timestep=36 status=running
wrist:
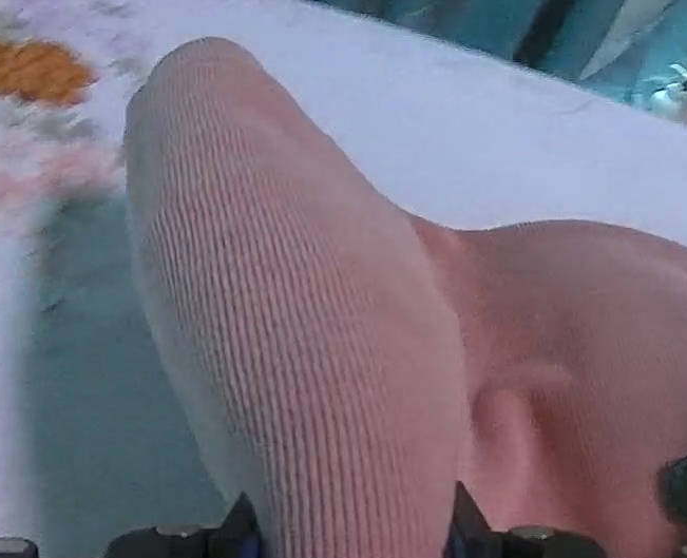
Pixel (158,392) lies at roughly 0.255 meters from the camera.
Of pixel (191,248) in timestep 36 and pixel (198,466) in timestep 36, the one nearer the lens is pixel (191,248) in timestep 36.
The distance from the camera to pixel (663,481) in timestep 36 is 0.177 meters.
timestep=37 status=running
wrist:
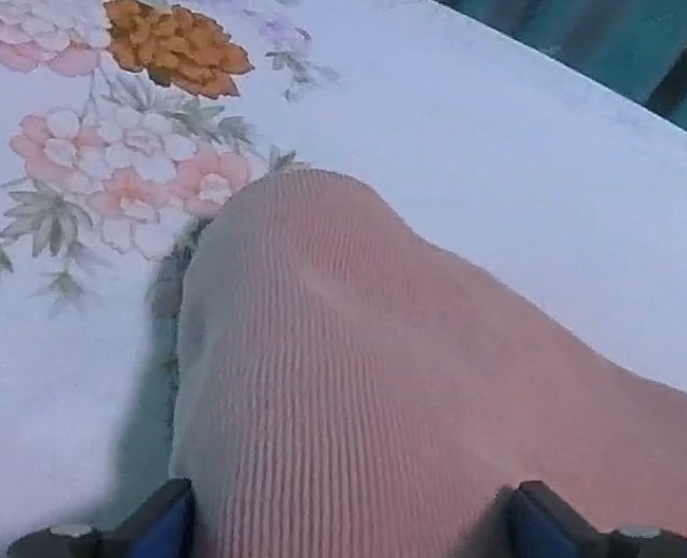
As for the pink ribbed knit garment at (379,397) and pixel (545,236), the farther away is pixel (545,236).
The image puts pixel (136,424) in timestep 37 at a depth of 0.194 meters.
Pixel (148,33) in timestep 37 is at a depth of 0.310 meters.
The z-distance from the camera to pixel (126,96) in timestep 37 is 0.276 meters.
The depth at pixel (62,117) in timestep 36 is 0.340 meters.
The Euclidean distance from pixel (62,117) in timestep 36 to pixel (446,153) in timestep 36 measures 0.211 meters.
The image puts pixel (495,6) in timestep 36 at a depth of 1.361 meters.
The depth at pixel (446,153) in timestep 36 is 0.438 meters.
